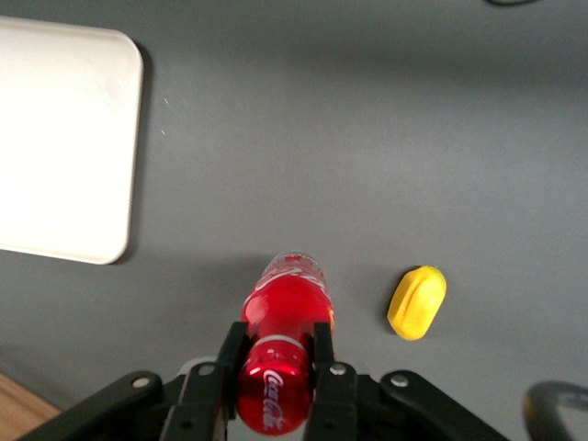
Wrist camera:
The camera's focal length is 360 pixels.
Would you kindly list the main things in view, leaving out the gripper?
Red bottle, small yellow object, white tray, grey surface
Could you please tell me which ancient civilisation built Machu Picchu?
The Inca
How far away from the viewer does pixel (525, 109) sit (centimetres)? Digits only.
38.0
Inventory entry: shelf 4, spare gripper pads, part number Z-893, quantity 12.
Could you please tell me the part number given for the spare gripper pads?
The part number for the spare gripper pads is Z-893.
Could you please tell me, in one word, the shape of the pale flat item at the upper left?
Rectangular
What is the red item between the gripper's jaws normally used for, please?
Holding a drink
